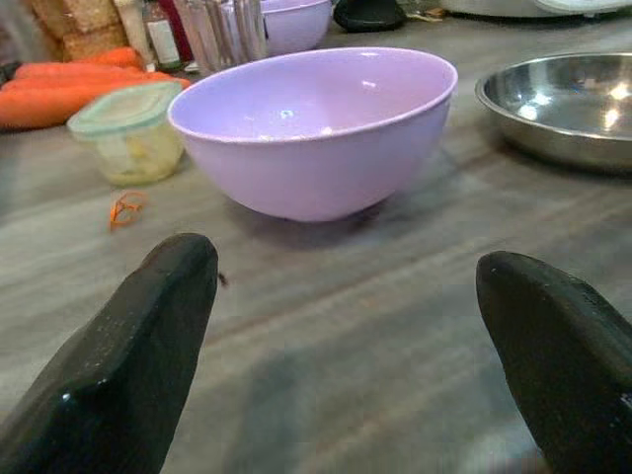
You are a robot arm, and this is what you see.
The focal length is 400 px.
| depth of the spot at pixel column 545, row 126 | 19.7 cm. |
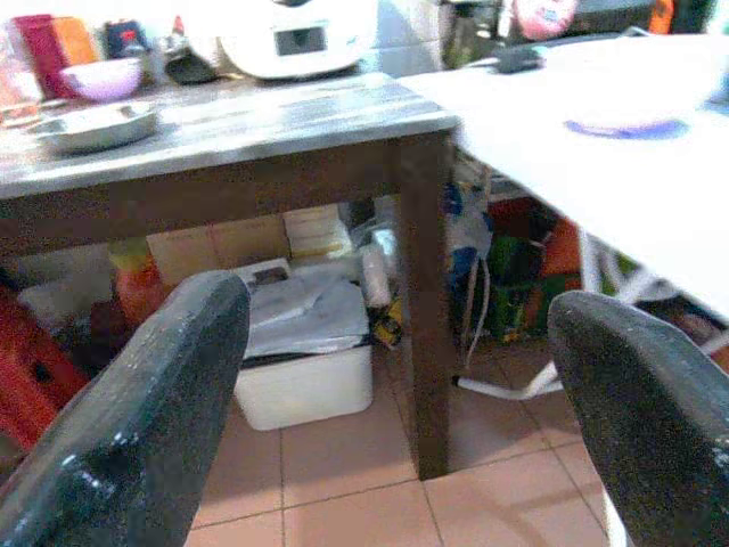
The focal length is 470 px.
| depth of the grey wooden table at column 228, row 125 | 58.4 cm. |
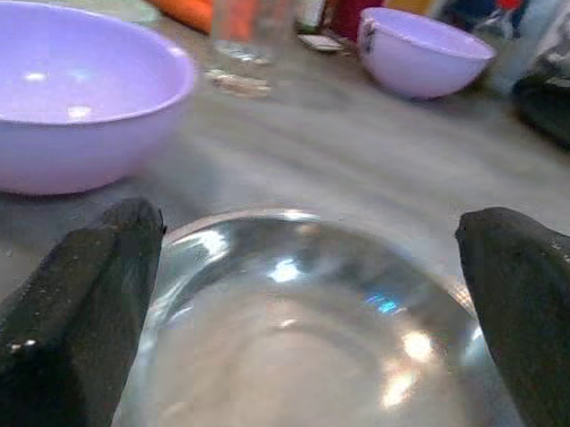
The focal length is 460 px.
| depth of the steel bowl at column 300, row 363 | 17.2 cm. |
